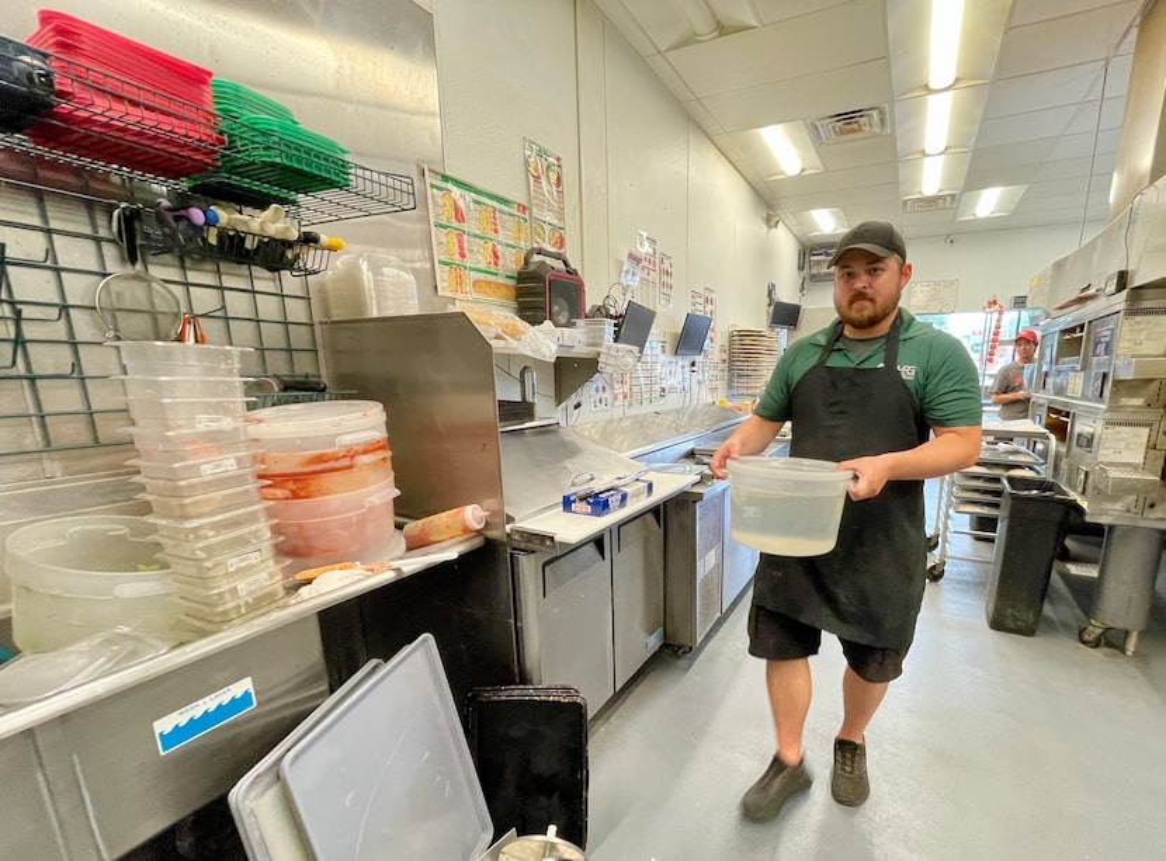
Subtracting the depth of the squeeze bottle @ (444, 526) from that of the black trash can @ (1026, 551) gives 0.93 m.
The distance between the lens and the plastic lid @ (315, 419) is 1.10 m.
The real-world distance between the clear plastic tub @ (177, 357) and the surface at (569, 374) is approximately 1.35 m.
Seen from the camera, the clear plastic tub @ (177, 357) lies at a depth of 0.91 m.
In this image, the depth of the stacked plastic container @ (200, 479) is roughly 0.90 m.
